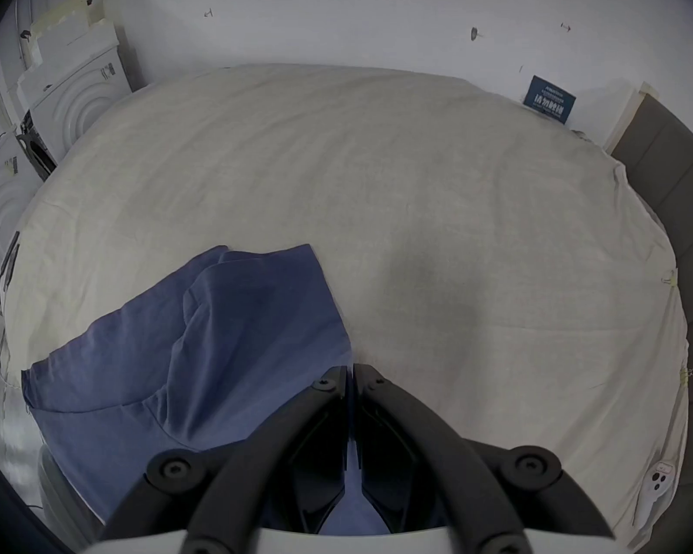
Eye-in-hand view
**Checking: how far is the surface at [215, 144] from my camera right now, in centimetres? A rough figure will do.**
roughly 34 cm

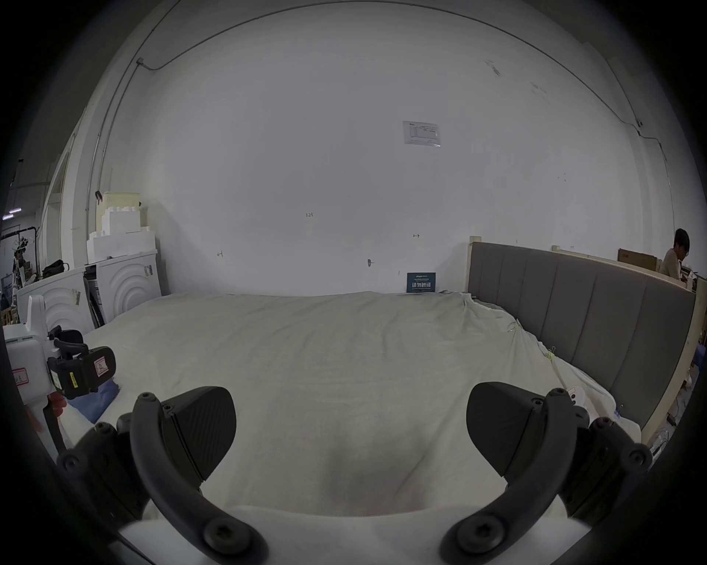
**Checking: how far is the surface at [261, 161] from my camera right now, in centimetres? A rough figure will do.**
roughly 106 cm

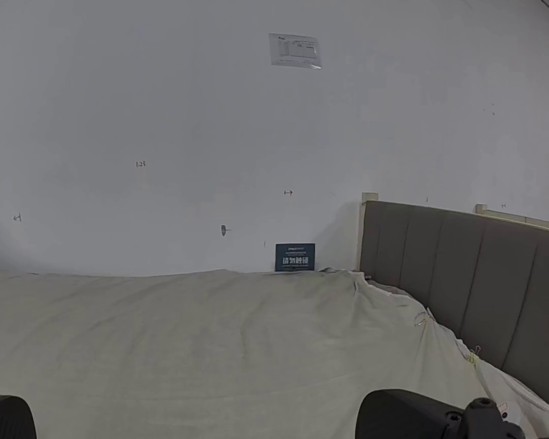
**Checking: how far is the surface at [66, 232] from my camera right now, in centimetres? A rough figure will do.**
roughly 103 cm

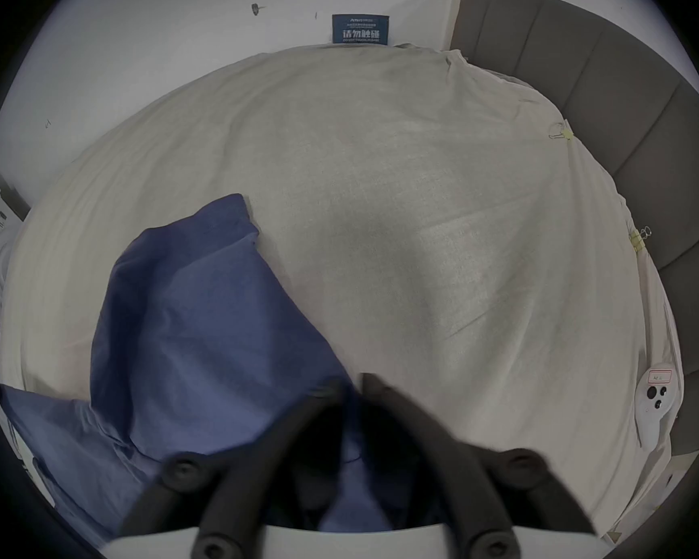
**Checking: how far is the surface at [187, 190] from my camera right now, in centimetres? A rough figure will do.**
roughly 17 cm

